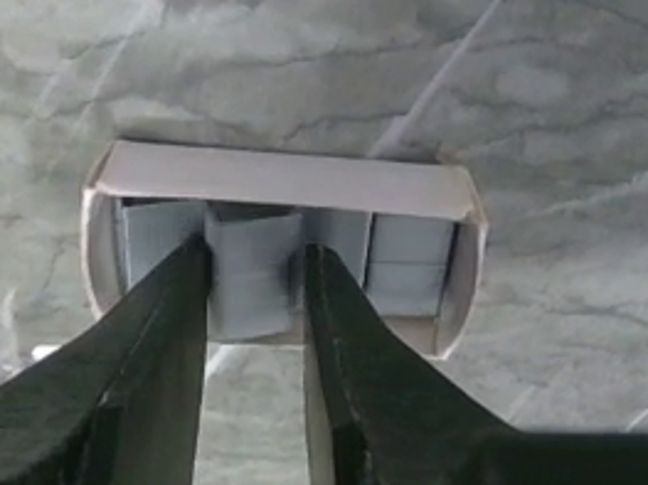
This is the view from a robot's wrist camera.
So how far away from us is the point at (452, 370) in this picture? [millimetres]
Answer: 180 millimetres from the camera.
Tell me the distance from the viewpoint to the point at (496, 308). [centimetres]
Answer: 16.9 centimetres or so.
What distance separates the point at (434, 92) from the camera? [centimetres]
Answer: Roughly 14.1 centimetres from the viewpoint.
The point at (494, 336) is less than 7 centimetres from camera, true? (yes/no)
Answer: no
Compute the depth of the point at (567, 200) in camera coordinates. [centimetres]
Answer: Approximately 15.4 centimetres.
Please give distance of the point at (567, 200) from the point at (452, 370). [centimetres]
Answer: roughly 4.2 centimetres
